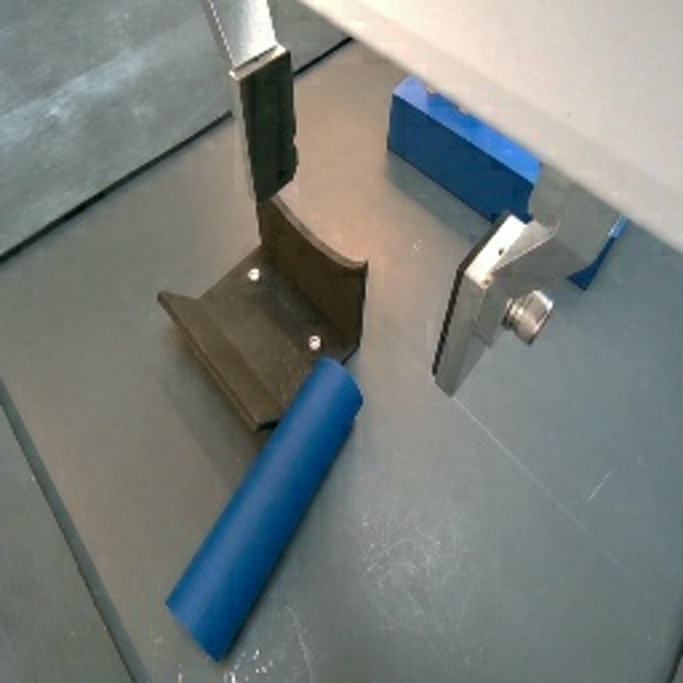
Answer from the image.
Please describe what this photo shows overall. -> A gripper with two metal fingers hangs over a grey, scratched surface. Below it are a dark bracket-like piece with two screws and a blue cylinder whose end is by the bracket. A blue block sits farther back, partly hidden by a pale part at the top right.
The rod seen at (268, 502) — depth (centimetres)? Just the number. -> 24.7
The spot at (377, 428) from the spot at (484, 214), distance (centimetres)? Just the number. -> 20.8
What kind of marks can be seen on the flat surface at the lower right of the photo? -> It has thin, light-coloured scratches and scuffs.
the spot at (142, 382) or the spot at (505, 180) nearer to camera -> spot at (142, 382)
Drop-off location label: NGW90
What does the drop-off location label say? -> The drop-off location label says NGW90.
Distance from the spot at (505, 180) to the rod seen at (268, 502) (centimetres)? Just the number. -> 29.7
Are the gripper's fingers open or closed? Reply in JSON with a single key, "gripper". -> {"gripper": "open"}
